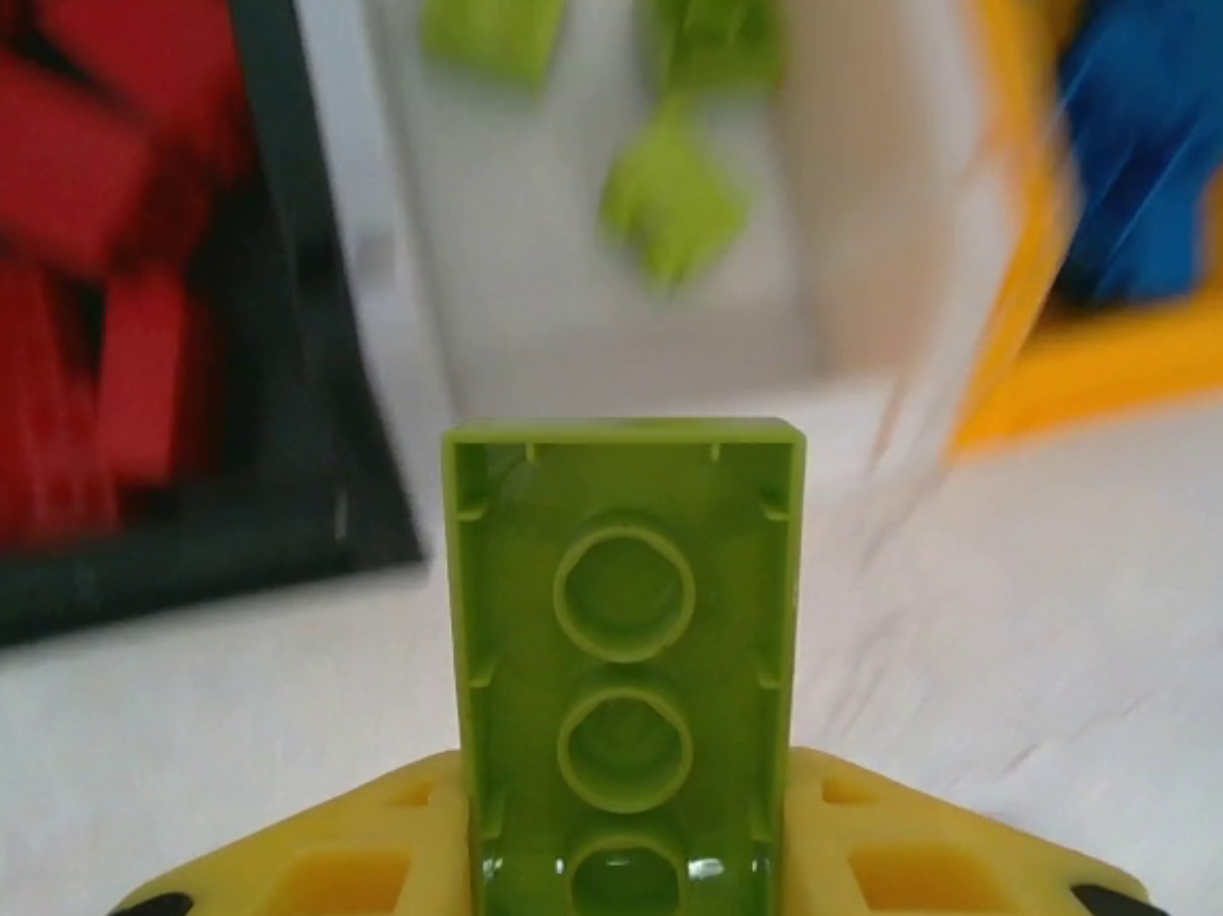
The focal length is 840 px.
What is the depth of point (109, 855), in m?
0.202
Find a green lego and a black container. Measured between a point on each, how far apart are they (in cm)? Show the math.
Green lego: at (624, 552), depth ≈ 7.6 cm
Black container: at (304, 503), depth ≈ 16.6 cm
Gap in the image plane ≈ 6.4 cm
Depth gap = 16.6 - 7.6 = 9.0 cm
Total distance = √(gap in the image plane² + depth gap²) = √(6.4² + 9.0²) = 11.0 cm
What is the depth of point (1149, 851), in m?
0.237
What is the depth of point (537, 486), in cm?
7.6
